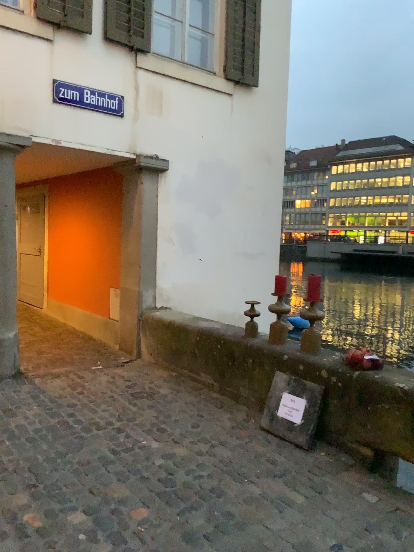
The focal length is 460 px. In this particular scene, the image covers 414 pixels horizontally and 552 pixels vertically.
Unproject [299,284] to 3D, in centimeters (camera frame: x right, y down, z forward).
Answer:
(74, 12, 364)

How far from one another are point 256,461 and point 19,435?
160cm

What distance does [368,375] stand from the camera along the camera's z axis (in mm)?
3082

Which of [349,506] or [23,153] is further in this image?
[23,153]

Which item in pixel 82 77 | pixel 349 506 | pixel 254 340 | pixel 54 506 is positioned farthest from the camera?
pixel 82 77

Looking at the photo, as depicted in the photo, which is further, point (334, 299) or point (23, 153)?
point (23, 153)

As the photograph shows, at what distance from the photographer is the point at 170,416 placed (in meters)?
3.63

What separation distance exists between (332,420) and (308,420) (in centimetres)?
17

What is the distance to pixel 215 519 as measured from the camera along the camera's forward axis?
2.32 m

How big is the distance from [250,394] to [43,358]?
2212mm

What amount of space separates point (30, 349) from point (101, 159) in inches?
81.8

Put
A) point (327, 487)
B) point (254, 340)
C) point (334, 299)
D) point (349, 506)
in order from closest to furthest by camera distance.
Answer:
point (349, 506)
point (327, 487)
point (334, 299)
point (254, 340)

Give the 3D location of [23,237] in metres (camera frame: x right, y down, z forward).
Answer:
(-1.75, -0.31, 4.41)

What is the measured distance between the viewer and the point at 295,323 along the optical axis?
368 centimetres

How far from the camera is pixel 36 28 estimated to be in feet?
13.8

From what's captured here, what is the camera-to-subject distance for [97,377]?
14.6ft

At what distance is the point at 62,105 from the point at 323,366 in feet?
11.0

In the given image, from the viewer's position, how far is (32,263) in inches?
178

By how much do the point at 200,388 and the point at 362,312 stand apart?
1713 millimetres

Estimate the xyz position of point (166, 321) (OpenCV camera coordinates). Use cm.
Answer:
(-42, 54, 479)

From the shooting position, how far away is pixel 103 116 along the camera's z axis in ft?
15.4

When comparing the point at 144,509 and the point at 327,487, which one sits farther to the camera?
the point at 327,487

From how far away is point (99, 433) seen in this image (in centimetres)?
322
